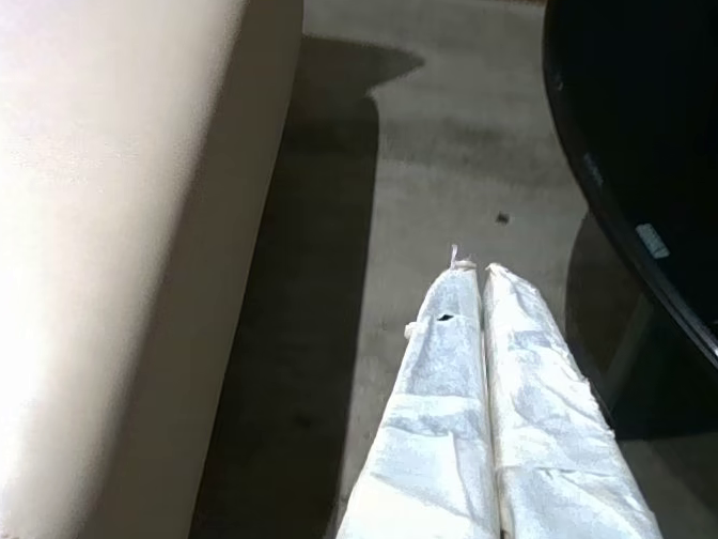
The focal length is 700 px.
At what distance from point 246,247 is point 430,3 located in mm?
900

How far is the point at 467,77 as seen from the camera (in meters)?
1.244

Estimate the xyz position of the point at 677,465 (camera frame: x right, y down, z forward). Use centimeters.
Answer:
(37.8, 23.2, 78.1)

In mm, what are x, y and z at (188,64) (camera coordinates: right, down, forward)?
(-115, -138, 496)

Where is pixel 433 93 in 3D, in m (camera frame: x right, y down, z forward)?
(0.129, -0.298, 1.209)

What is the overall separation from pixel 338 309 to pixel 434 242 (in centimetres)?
18.2

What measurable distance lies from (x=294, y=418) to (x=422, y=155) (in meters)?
0.494

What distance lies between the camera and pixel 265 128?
28.42 inches

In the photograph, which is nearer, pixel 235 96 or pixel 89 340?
pixel 89 340

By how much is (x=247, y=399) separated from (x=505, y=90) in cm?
72.8

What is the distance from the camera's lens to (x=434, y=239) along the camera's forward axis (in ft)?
3.277

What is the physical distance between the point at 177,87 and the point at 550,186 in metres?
0.734

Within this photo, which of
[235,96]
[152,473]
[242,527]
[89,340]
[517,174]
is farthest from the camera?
[517,174]

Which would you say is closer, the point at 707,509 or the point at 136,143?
the point at 136,143

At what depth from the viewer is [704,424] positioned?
2.548 feet

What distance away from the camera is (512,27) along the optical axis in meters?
1.346

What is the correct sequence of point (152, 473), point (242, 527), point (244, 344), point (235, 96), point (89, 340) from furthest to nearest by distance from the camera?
point (244, 344) → point (242, 527) → point (235, 96) → point (152, 473) → point (89, 340)

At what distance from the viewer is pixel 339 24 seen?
4.355ft

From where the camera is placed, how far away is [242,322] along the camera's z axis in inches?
35.19

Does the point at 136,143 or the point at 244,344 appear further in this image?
the point at 244,344

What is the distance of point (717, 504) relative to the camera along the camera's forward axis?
75.3 centimetres

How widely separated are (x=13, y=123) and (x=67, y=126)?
0.031 m

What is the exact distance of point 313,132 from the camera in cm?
113.4
